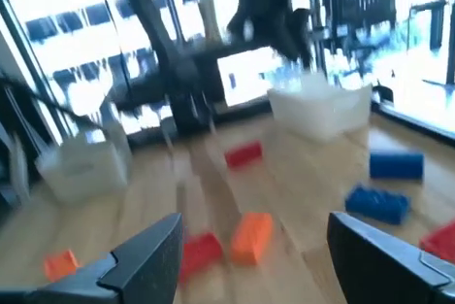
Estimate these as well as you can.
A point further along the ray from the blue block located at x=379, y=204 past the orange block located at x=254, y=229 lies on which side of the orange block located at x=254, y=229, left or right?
Left
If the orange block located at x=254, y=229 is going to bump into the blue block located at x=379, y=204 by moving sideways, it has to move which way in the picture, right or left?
Right
